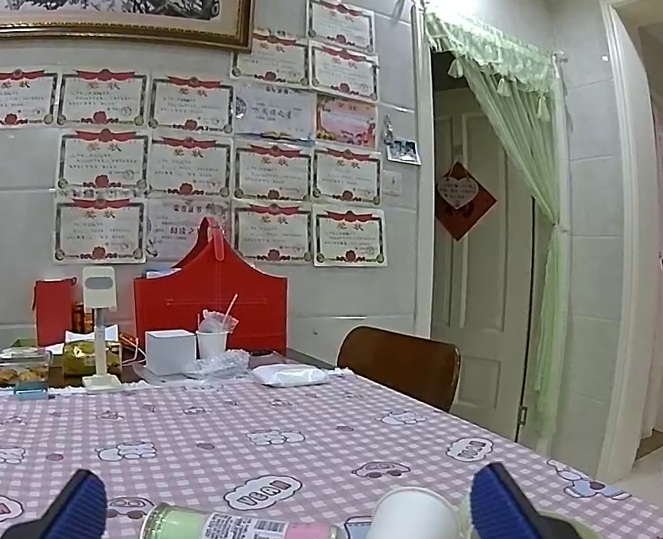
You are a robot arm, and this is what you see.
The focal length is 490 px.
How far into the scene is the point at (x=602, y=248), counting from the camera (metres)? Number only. 2.100
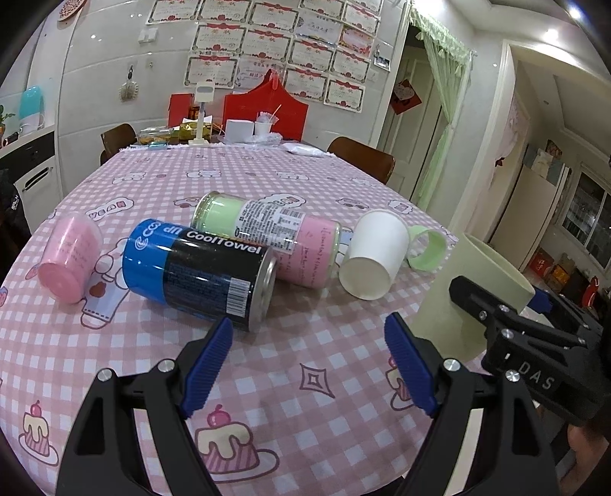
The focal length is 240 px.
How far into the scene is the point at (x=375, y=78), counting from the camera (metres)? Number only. 1.198
